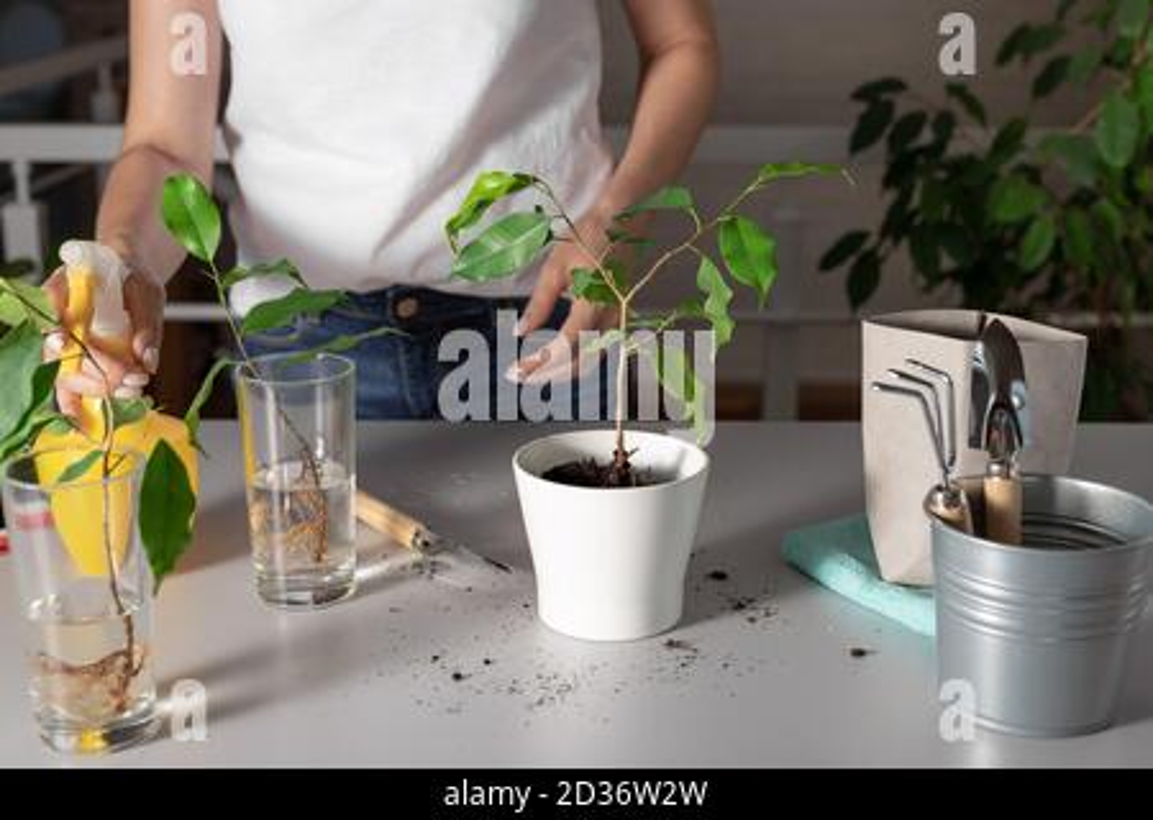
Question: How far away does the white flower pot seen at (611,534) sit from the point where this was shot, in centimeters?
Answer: 132.6cm

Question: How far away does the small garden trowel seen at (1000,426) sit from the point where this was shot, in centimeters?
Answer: 126.3cm

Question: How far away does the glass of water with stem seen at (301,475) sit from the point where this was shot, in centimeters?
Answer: 140.6cm

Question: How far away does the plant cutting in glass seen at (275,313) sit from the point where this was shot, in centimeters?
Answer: 136.2cm

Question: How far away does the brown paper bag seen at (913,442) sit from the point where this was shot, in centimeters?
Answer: 137.2cm

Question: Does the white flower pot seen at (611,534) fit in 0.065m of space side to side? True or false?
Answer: false

